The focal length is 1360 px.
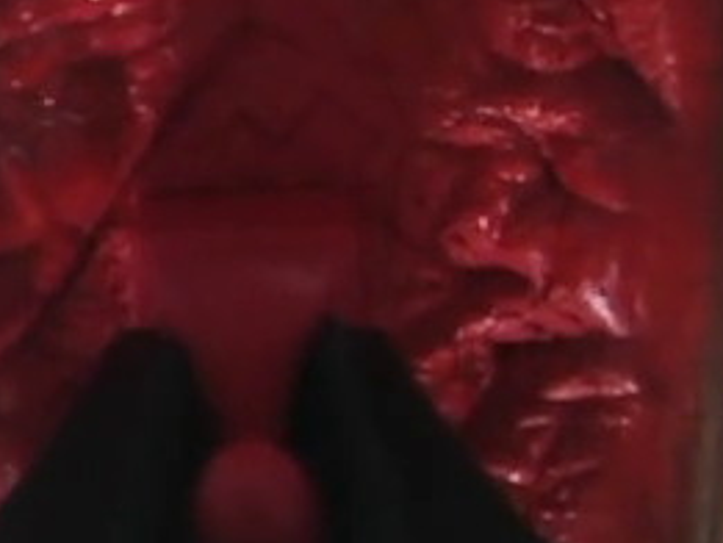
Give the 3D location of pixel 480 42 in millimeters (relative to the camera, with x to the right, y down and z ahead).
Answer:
(10, -20, 118)

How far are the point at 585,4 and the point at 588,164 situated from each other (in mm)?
14

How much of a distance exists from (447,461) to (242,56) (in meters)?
0.040

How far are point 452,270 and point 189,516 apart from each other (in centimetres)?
3.4

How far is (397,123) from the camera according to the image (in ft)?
0.389

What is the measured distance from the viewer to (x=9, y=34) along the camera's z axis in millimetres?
117

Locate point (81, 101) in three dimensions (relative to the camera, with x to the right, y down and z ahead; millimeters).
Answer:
(-25, -15, 118)

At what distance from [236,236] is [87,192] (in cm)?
1.9

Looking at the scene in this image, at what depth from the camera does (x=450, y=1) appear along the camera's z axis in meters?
0.117

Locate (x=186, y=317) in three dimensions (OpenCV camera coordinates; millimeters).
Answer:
(-13, 4, 106)

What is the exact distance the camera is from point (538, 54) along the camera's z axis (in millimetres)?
119

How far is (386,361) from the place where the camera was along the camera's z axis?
110 mm

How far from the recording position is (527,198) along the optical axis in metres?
0.122

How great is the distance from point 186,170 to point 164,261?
0.047 ft

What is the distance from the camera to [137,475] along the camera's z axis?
0.092m

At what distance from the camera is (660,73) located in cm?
12.0

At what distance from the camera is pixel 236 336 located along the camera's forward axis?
10.6cm
